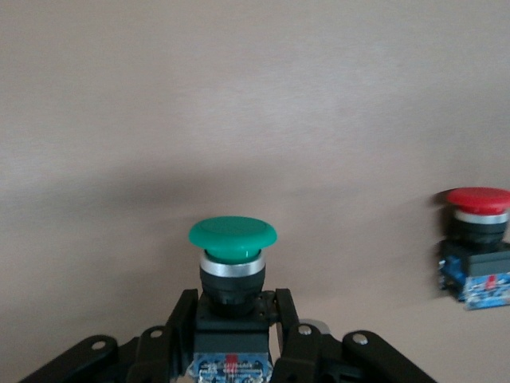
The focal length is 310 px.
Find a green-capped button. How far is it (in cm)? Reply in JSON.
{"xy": [233, 239], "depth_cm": 12.8}
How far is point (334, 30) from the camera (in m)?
0.193
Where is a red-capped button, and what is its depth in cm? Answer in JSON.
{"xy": [482, 201], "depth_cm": 18.9}
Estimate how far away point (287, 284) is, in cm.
21.8
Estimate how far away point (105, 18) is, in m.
0.184
